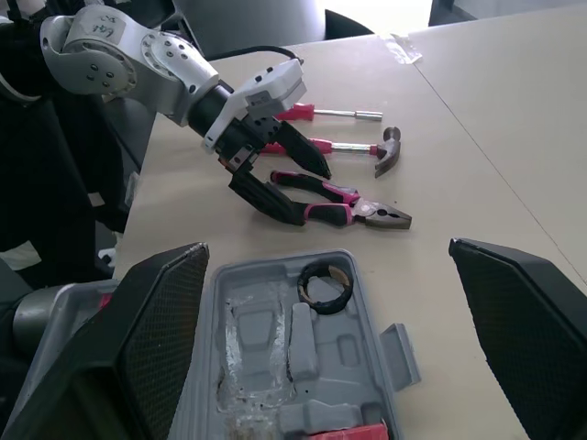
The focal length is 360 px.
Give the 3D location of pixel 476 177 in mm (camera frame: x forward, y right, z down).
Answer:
(383, 195, -47)

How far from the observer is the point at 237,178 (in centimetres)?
32.3

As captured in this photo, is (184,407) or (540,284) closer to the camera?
(540,284)

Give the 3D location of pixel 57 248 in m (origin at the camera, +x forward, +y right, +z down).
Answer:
(0.772, -0.516, 0.060)

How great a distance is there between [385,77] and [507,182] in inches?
10.24

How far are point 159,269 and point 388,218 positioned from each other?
28.8cm

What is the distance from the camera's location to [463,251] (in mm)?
96

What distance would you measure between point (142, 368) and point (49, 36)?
1.063 ft

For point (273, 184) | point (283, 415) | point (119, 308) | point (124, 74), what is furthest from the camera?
point (273, 184)

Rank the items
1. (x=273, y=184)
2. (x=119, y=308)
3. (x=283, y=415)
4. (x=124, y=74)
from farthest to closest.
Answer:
(x=273, y=184) → (x=124, y=74) → (x=283, y=415) → (x=119, y=308)

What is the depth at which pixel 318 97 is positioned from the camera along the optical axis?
516 mm

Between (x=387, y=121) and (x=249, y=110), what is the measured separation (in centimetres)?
23.0

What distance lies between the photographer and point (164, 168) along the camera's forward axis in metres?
0.436

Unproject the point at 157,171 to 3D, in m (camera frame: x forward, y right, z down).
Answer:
(0.434, -0.167, -0.060)

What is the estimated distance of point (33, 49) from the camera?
294 millimetres

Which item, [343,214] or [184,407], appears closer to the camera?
[184,407]

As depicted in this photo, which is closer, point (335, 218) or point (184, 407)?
point (184, 407)

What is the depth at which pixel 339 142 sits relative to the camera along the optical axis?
44.3 centimetres

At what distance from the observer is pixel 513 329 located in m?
0.075

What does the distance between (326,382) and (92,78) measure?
30.1 centimetres

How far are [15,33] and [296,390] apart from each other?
1.183 ft

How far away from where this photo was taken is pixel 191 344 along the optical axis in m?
0.088

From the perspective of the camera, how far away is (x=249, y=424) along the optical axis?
0.234 meters
